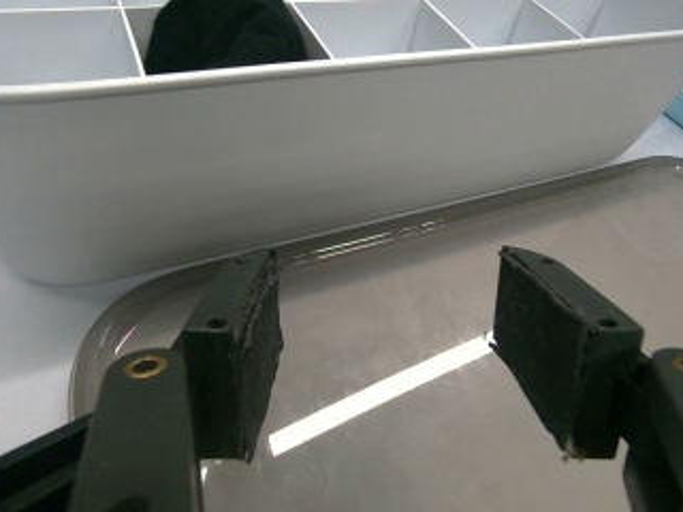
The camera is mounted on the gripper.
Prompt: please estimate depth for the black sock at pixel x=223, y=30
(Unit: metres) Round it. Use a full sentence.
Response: The depth of the black sock at pixel x=223, y=30 is 0.15 m.

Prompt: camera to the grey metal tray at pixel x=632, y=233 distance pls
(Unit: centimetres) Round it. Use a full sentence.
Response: The distance from the camera to the grey metal tray at pixel x=632, y=233 is 21 cm.

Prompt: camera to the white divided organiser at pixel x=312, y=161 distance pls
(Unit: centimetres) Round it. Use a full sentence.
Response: In camera coordinates, the white divided organiser at pixel x=312, y=161 has a depth of 14 cm.

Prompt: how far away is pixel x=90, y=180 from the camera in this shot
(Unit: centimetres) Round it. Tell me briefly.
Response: The distance between the lens and pixel x=90, y=180 is 11 cm.

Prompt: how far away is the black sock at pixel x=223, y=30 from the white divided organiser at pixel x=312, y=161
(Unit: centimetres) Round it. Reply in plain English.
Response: Straight-line distance, the white divided organiser at pixel x=312, y=161 to the black sock at pixel x=223, y=30: 5 cm.

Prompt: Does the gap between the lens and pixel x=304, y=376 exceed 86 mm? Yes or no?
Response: yes

